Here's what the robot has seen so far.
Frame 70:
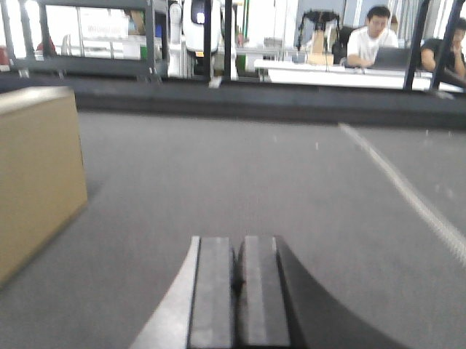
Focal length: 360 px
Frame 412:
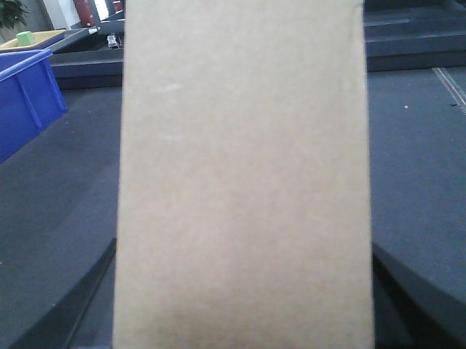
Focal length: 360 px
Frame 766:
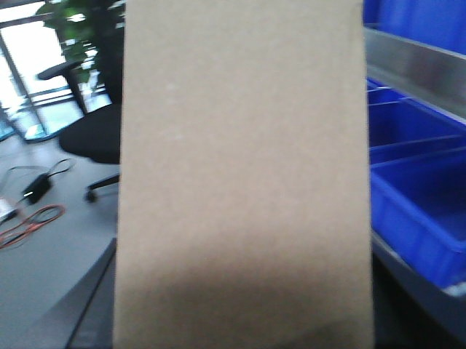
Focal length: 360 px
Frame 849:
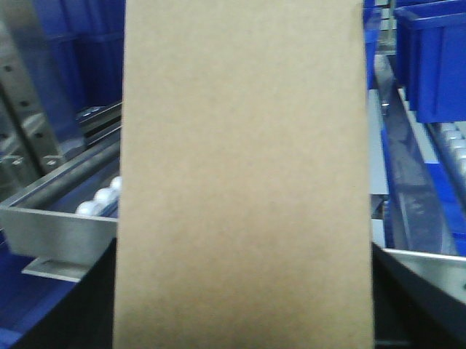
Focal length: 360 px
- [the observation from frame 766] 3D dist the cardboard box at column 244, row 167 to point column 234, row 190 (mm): 5
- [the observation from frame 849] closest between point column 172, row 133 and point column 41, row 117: point column 172, row 133
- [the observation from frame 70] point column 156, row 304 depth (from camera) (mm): 335
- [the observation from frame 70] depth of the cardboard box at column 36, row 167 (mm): 387
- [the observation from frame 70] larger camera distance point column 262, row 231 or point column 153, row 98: point column 153, row 98
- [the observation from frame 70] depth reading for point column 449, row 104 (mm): 975
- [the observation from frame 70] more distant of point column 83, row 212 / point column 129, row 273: point column 83, row 212
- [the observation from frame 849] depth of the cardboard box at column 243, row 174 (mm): 82
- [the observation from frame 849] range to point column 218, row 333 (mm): 81
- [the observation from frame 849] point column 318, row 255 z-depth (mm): 81
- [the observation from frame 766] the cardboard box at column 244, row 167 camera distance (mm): 73
